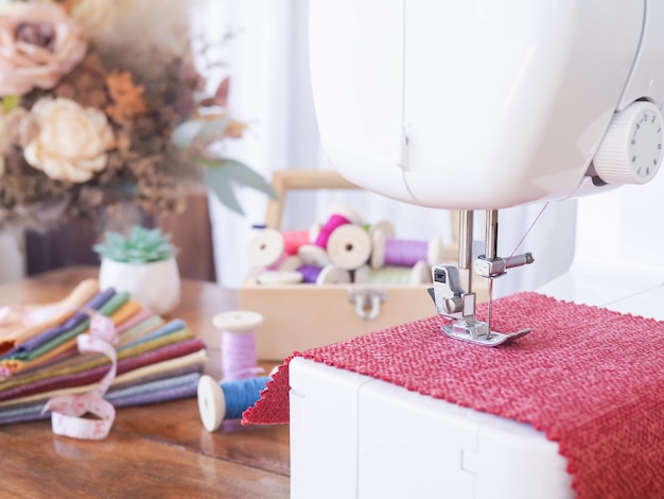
1. Find how much deeper the surface at (177,154) is than the pink measuring tape at (92,398) in this image. No need to be exact. Tell me briefly.
The gap is 240 millimetres.
2. Tell me the distance between the pink thread spool at (403,251) and the spool of thread at (227,398). No need to be exact. Tell me briefly.
Around 256 millimetres, point to point.
3. Tell me the distance between the camera and the spool of thread at (227,398). No need to be exact. Tell me briefly.
Close to 829 millimetres.
4. How far is the pink thread spool at (403,251) from me, looking through this camera? No need to be exact. Tell me briefly.
I'd say 1034 millimetres.
5. What's nearer the camera in this picture, the surface at (341,18) or the surface at (164,160)? Tell me briefly.
The surface at (341,18) sits closer.
6. Report the depth value at the surface at (456,15). No need to be exact. Tell me briefly.
Close to 630 millimetres.
